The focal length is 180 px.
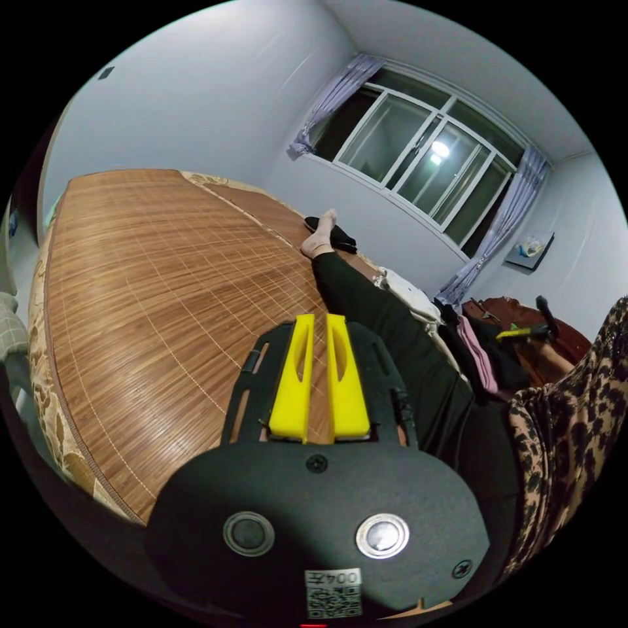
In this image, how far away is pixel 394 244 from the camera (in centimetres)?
223.7

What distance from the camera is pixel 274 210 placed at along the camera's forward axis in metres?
1.247

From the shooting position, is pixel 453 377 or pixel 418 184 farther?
pixel 418 184

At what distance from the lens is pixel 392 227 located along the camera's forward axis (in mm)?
2173

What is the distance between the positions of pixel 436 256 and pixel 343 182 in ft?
5.361

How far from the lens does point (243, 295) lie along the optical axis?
44.9 centimetres

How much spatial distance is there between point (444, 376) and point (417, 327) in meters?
0.149

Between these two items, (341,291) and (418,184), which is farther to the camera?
(418,184)

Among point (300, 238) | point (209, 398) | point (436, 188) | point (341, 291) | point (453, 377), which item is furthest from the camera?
point (436, 188)

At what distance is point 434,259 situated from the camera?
2101mm

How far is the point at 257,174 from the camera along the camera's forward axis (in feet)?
7.592

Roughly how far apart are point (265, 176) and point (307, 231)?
89.16 inches

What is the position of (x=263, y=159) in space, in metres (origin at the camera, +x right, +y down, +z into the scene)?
(-0.802, -2.459, 2.137)

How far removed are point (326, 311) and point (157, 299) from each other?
479 mm

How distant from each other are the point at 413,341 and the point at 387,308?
0.407 feet

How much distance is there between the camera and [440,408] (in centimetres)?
29.3

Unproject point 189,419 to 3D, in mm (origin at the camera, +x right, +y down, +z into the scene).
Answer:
(-178, 142, 202)

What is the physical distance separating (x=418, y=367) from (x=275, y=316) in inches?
14.13

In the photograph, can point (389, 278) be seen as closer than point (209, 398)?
No

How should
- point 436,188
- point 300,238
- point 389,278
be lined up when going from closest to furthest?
point 389,278 < point 300,238 < point 436,188

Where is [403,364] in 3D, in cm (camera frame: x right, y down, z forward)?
(19.5, 9.8, 37.3)

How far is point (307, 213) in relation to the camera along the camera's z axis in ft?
8.176

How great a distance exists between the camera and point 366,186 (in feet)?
6.870
